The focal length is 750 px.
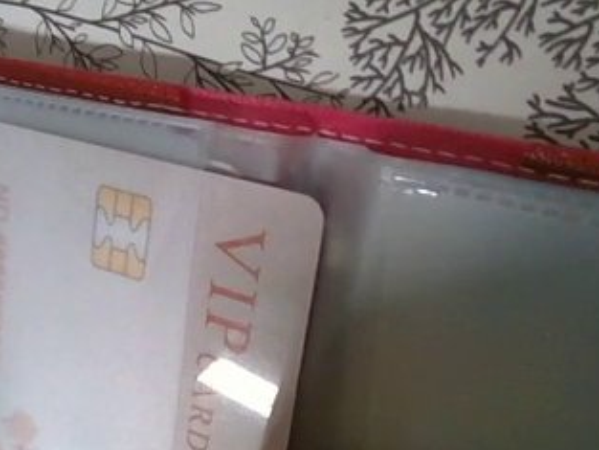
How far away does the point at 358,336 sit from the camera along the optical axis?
91 millimetres

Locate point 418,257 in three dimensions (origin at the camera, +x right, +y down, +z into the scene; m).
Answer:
(0.013, 0.004, 0.086)

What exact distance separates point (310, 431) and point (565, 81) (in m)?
0.052

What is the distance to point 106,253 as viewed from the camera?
0.345 feet

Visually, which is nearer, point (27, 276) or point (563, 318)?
point (563, 318)

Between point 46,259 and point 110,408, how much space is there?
0.024 meters

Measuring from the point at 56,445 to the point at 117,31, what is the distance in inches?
2.49

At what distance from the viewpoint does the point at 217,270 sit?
0.097 m

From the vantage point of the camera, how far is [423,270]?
0.282 ft

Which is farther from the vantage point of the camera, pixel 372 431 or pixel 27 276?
pixel 27 276

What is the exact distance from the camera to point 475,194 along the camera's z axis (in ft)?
0.270

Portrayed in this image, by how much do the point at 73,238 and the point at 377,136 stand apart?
0.048 m

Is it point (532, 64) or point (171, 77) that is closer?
point (532, 64)

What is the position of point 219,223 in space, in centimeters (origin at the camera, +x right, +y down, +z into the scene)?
(-1.0, 0.0, 9.6)

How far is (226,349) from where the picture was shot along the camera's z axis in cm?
9.8

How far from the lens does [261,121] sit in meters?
0.094

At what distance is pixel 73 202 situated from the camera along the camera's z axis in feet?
0.350

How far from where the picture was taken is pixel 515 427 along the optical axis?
8.3 cm

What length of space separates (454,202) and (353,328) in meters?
0.020

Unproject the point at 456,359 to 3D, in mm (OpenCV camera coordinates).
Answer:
(18, 15, 85)

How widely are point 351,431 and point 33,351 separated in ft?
0.170
